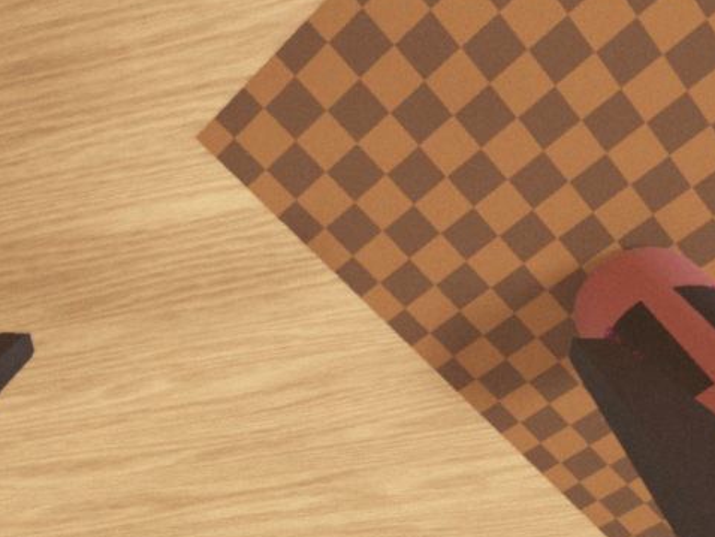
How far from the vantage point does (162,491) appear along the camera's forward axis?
30.8 cm

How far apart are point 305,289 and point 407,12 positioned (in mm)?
119

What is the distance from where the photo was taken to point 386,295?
252 millimetres

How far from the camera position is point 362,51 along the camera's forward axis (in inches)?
8.25

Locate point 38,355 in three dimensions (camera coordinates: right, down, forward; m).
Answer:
(-0.153, 0.042, 0.272)

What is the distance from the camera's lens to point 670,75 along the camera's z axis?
21.1 centimetres

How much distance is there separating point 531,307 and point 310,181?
11.0 centimetres

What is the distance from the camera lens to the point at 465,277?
0.247m

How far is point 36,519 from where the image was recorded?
319 millimetres

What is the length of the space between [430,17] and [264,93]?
6.6 centimetres

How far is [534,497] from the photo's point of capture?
0.994 feet

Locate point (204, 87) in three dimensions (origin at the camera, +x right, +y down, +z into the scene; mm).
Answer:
(-59, -69, 218)

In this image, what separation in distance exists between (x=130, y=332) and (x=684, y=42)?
254mm

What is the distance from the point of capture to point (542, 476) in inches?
11.68

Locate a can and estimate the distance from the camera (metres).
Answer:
(709, 350), 0.172 metres
